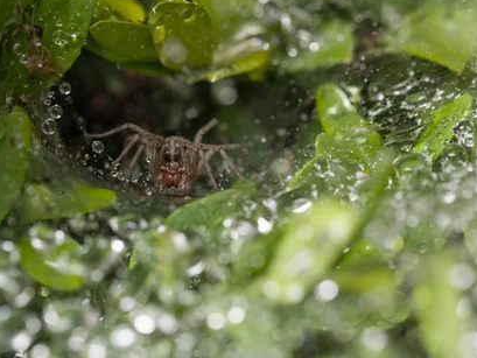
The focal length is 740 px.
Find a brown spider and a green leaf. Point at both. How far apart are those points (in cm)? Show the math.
Brown spider: pixel (175, 156), depth: about 12.9 cm
Green leaf: pixel (56, 36), depth: about 9.7 cm
Gap in the image plane: about 2.2 cm
Depth gap = 12.9 - 9.7 = 3.2 cm
Total distance = sqrt(gap in the image plane^2 + depth gap^2) = sqrt(2.2^2 + 3.2^2) = 3.9 cm
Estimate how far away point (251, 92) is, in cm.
13.6
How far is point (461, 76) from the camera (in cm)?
11.3
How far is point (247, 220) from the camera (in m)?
0.09
